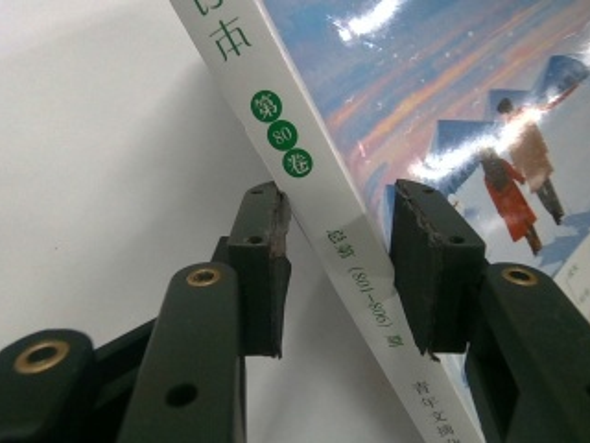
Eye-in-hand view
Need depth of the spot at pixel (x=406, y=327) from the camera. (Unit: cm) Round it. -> 11 cm
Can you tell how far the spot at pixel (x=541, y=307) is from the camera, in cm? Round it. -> 6 cm
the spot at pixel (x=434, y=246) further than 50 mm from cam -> yep
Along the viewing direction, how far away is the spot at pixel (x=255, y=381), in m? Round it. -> 0.16 m
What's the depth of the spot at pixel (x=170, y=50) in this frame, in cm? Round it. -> 26 cm
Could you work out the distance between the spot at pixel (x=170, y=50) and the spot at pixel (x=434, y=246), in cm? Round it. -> 24 cm
